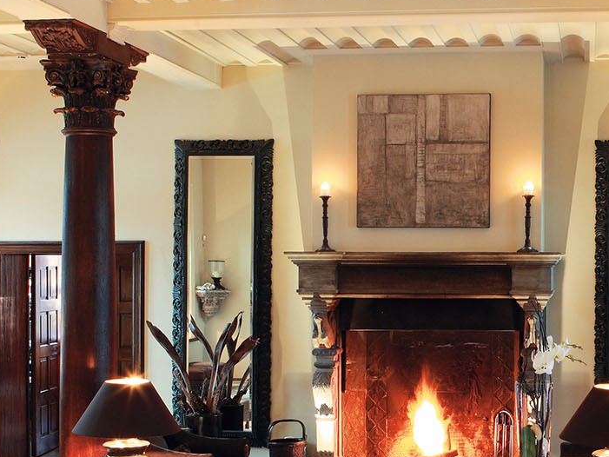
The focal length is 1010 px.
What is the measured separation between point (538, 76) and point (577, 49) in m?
0.46

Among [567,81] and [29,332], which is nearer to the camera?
[567,81]

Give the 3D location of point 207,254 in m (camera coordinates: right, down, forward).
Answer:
(-0.86, 0.24, 9.56)

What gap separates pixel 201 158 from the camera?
31.5ft

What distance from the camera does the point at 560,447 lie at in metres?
8.43

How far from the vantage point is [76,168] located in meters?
7.16

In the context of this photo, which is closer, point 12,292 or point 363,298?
point 363,298

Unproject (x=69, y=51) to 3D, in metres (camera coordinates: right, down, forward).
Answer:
(-1.50, -1.15, 6.97)

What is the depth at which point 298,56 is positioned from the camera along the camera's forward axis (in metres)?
9.10

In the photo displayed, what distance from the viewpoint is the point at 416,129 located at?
8450 mm

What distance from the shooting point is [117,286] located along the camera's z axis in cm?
735

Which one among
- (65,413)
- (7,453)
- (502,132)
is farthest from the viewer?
(7,453)

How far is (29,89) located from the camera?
994cm

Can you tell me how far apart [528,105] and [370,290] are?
2.03m

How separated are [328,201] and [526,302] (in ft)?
6.21

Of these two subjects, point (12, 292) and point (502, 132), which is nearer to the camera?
point (502, 132)

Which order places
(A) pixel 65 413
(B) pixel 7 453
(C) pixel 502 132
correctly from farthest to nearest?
(B) pixel 7 453
(C) pixel 502 132
(A) pixel 65 413

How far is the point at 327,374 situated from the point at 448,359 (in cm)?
102

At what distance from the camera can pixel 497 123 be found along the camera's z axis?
327 inches

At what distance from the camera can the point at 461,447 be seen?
8281mm

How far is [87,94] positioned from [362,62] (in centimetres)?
247

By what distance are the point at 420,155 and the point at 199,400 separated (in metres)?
2.82

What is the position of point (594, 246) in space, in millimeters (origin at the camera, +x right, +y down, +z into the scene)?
(2541, 154, 8576)
